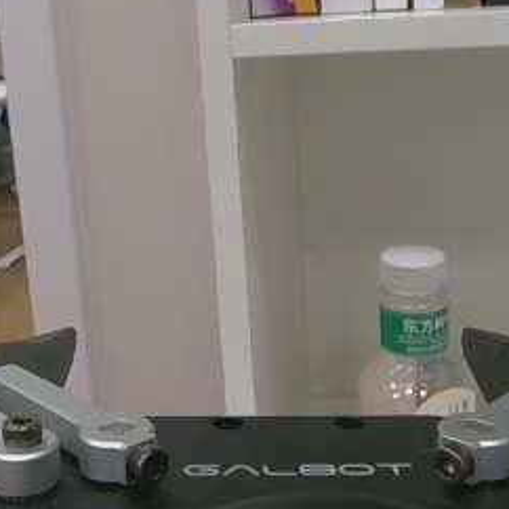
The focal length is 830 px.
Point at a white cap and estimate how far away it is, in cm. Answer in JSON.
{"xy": [415, 270], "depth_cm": 47.7}
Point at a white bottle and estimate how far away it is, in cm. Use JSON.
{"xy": [415, 369], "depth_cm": 48.6}
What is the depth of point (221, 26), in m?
0.45
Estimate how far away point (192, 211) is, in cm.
74.0
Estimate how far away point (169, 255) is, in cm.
75.4
